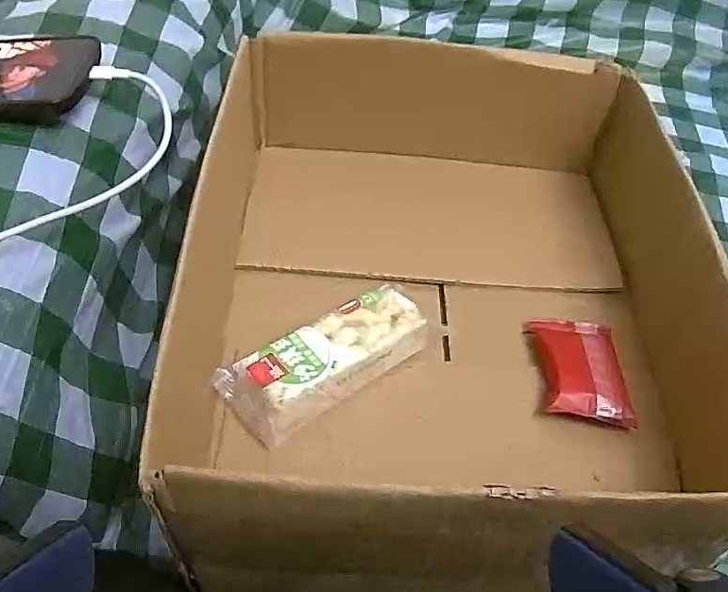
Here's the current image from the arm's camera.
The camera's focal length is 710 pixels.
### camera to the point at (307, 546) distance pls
28.4 centimetres

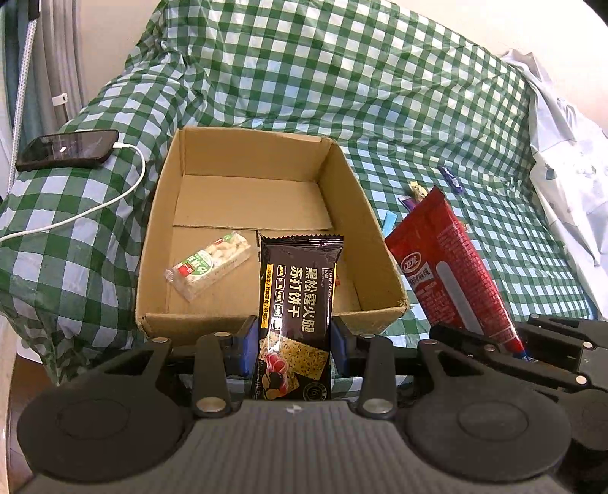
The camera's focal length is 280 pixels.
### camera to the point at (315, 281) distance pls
15.5 centimetres

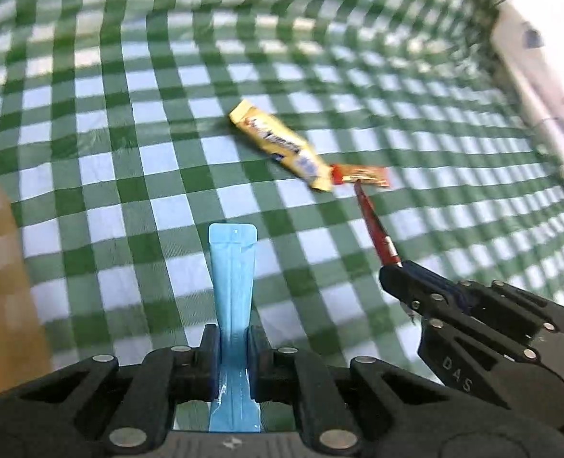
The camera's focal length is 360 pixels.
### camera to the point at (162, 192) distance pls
30.1 centimetres

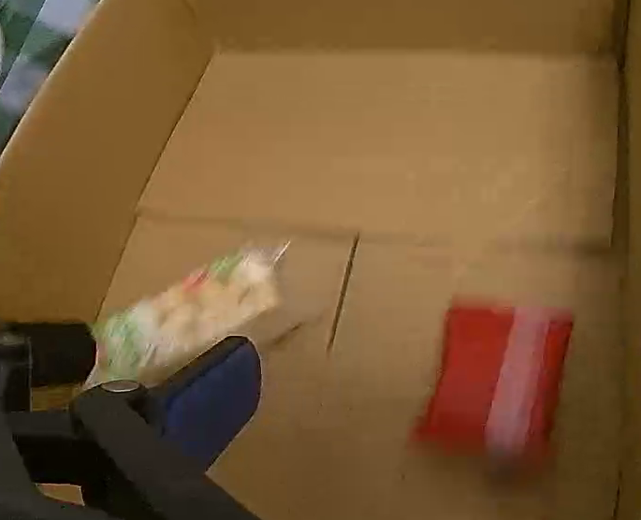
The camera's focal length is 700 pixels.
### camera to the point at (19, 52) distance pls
37.0 centimetres

